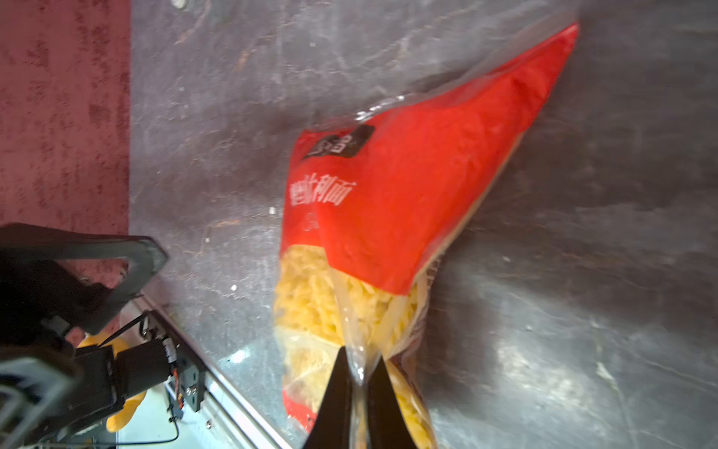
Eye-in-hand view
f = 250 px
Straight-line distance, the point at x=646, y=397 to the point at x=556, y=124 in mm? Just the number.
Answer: 124
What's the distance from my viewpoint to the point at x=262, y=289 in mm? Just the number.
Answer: 273
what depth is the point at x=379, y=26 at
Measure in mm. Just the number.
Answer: 182
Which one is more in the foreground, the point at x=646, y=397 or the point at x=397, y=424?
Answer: point at x=397, y=424
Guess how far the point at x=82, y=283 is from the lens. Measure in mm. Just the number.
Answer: 138
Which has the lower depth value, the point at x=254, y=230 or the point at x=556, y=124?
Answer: point at x=556, y=124
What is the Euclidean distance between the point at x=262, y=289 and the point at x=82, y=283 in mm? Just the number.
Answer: 149
